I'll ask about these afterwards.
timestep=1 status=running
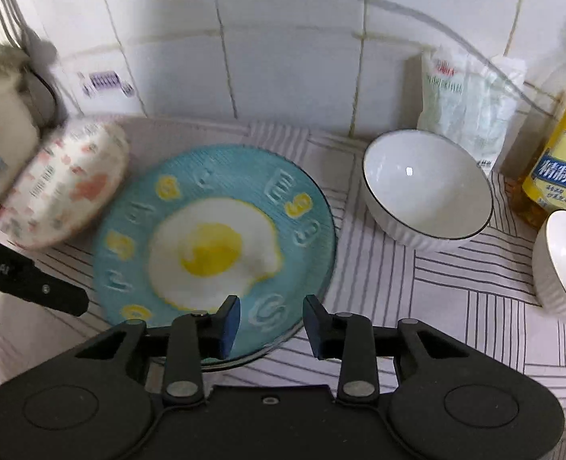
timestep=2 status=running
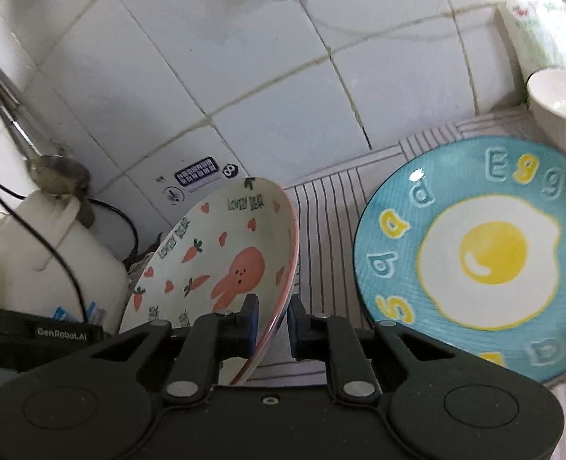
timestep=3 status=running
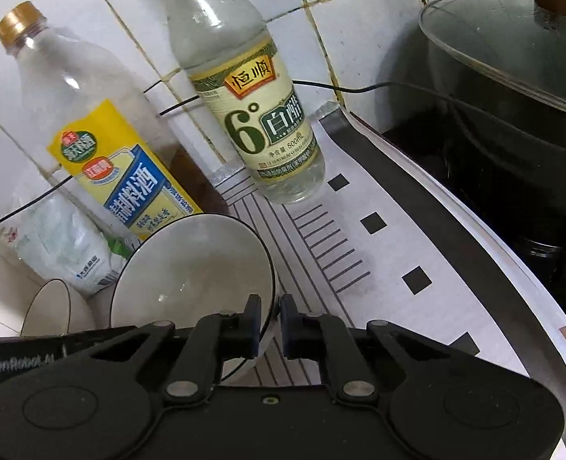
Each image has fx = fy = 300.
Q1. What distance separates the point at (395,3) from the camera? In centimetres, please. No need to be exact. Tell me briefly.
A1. Somewhere near 24 cm.

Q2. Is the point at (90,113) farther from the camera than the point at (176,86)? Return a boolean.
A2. false

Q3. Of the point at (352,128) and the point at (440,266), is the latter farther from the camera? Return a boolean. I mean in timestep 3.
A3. false

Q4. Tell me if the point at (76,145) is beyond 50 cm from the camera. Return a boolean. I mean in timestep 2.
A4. false

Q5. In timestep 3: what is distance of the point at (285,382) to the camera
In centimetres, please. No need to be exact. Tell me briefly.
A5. I'd estimate 18 cm.

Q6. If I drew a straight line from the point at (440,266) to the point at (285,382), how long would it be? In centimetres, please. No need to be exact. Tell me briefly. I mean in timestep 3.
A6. 13 cm

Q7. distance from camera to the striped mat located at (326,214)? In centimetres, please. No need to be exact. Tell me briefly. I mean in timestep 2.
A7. The depth is 28 cm.

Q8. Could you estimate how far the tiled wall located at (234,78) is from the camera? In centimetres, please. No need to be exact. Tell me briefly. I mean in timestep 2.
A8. Roughly 30 cm from the viewpoint.

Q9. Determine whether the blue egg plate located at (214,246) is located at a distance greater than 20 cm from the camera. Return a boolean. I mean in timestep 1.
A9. true

